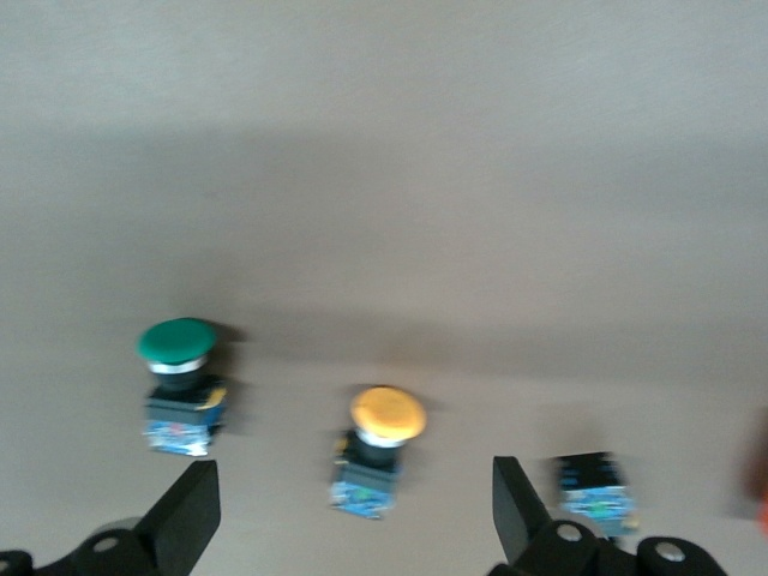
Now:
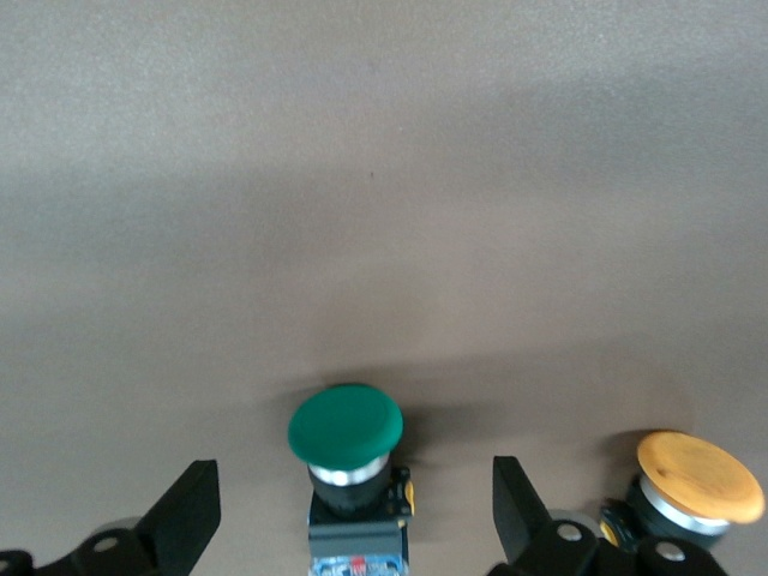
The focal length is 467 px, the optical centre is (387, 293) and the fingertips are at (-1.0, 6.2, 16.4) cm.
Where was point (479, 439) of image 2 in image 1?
[271, 371]
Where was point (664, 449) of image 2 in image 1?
[373, 396]
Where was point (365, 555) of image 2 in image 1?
[181, 423]
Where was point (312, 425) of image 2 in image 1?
[155, 338]
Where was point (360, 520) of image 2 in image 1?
[178, 399]
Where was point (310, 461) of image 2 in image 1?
[147, 358]
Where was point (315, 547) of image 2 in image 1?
[149, 412]
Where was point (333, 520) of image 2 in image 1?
[161, 397]
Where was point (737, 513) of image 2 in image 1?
[400, 434]
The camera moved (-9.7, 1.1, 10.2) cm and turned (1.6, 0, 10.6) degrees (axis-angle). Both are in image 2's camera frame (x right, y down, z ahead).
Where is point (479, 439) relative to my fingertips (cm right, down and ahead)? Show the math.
Same point in image 1: (271, 371)
Lens distortion: small
Corrected for the turn = (271, 371) rotated by (-1.6, 0, -10.6) degrees = (288, 405)
Shift in x = 288 - 479 = -191 px
Pixels from centre = 288 - 387 = -99 px
Depth = (focal length · move right - pixels from centre · move ahead) / shift = (467 · (-9.7) - (-99) · 10.2) / (-191) = (-4529.9 - (-1009.8)) / (-191) = -3520.1 / (-191) = 18.4 cm
Right of the camera = (x - centre x) · depth / focal length = (479 - 387) · 18.4 / 467 = 3.6 cm
Down from the camera = (y - centre y) · depth / focal length = (439 - 293) · 18.4 / 467 = 5.8 cm
From the fingertips = (right, down, depth) - fingertips = (3.6, 5.8, 18.4) - (-1.0, 6.2, 16.4) = (4.6, -0.4, 2.0) cm
Would closing now pinch that exact spot? no
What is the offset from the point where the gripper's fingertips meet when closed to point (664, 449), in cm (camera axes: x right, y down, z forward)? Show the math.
Same point in image 1: (373, 396)
Lens distortion: small
Corrected for the turn = (373, 396) rotated by (-1.6, 0, -10.6) degrees = (393, 411)
Shift in x = 393 - 664 = -271 px
Pixels from centre = 393 - 387 = 6 px
Depth = (focal length · move right - pixels from centre · move ahead) / shift = (467 · (-9.7) - 6 · 10.2) / (-271) = (-4529.9 - 61.2) / (-271) = -4591.1 / (-271) = 16.9 cm
Right of the camera = (x - centre x) · depth / focal length = (664 - 387) · 16.9 / 467 = 10.0 cm
Down from the camera = (y - centre y) · depth / focal length = (449 - 293) · 16.9 / 467 = 5.6 cm
From the fingertips = (right, down, depth) - fingertips = (10.0, 5.6, 16.9) - (-1.0, 6.2, 16.4) = (11.0, -0.6, 0.5) cm
Would closing now pinch that exact spot? no
